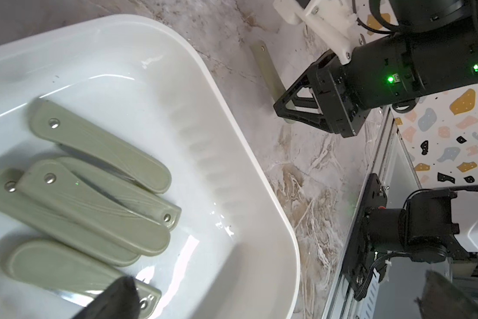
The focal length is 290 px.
Q1. How far apart are the fingertips and the green fruit knife located at (268, 74)?
A1. 296 mm

Q2. How far apart are the fingertips and the white storage box located at (264, 214)?
A2. 160 mm

